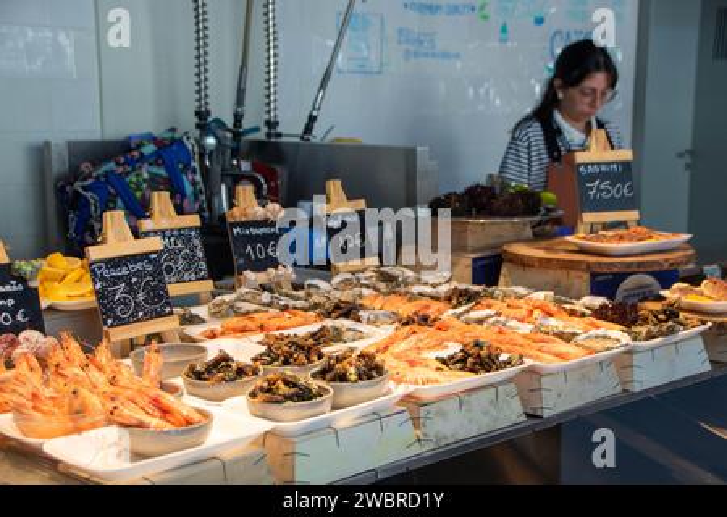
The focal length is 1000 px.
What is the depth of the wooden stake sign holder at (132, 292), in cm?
271.5
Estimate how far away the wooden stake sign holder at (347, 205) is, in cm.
369.9
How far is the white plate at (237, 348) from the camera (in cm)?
264.4
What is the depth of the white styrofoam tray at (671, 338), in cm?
281.4
